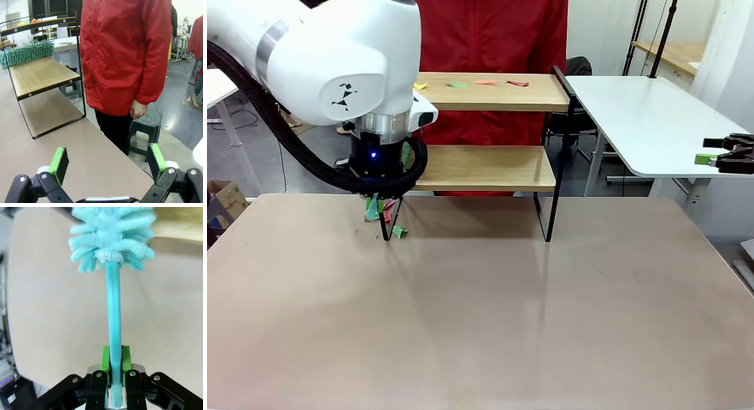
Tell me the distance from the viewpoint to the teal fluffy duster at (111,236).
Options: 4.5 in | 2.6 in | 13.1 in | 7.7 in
4.5 in
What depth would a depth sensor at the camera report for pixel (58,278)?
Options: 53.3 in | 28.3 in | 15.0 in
15.0 in
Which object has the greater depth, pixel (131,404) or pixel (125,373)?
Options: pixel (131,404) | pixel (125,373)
pixel (125,373)
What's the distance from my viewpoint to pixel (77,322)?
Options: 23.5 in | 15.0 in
15.0 in
